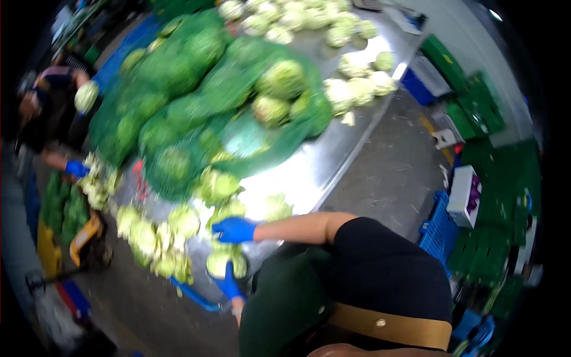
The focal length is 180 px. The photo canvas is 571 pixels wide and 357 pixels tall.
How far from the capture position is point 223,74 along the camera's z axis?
50.9 cm

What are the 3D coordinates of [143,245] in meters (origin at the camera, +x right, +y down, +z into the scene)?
(-0.514, 0.241, 0.548)

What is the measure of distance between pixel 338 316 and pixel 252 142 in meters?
0.586

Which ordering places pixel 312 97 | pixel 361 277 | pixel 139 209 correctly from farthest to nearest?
pixel 139 209
pixel 312 97
pixel 361 277

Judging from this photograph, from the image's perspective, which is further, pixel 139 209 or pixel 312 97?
pixel 139 209

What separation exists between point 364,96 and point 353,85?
6.0cm

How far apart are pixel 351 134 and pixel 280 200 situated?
1.304 ft

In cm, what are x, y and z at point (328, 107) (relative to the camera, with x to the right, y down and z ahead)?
(17.4, -25.0, 54.3)

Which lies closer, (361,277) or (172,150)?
(361,277)

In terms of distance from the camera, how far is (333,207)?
151.4 centimetres

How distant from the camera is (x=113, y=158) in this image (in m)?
0.542

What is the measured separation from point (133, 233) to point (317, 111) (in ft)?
2.726

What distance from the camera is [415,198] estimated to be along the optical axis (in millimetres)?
1534

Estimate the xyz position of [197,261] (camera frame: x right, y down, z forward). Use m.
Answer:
(-0.299, 0.302, 0.618)

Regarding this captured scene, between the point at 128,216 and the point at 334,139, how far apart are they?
920 mm

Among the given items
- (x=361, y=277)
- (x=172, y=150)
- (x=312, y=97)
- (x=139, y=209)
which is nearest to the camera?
(x=361, y=277)

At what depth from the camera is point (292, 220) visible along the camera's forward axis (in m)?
0.439

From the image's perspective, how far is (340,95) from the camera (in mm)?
591

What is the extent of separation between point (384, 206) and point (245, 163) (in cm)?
149.2

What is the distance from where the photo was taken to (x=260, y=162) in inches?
23.15

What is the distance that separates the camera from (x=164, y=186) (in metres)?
0.492

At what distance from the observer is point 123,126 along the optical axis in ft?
1.676

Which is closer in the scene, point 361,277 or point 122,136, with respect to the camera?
point 361,277
